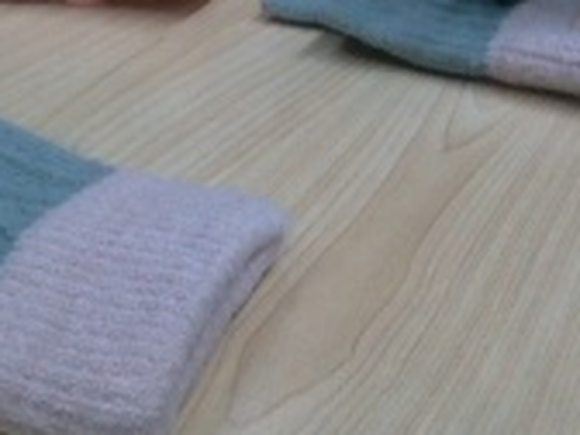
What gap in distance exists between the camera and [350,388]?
0.17m

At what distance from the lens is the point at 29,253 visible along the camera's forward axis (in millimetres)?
168

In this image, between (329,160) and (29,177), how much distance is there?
9.2 centimetres

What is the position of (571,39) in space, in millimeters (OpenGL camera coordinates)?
(101, 64, -280)

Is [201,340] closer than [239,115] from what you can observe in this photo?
Yes

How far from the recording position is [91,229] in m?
0.17

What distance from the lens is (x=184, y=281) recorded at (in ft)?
0.53

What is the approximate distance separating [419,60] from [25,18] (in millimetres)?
169

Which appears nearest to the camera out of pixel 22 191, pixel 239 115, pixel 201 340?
pixel 201 340

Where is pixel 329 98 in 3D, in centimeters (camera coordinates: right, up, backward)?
(1.4, 4.3, -27.3)

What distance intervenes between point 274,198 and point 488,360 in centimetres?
7.9

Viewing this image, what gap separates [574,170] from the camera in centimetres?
24.1

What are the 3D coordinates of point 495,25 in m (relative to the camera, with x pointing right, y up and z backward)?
(0.078, 0.073, -0.293)

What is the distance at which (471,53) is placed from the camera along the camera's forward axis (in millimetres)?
281

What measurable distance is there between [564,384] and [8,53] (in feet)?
0.77

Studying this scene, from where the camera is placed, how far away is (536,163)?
0.24 meters

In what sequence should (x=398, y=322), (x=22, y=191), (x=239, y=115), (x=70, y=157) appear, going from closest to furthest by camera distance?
(x=398, y=322)
(x=22, y=191)
(x=70, y=157)
(x=239, y=115)

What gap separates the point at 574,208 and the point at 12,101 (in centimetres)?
19.0

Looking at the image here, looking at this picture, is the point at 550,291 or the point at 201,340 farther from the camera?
the point at 550,291

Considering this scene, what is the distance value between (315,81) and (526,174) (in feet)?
0.28

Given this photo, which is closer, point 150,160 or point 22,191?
point 22,191

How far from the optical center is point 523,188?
0.23m

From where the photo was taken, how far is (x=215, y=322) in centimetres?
16.6
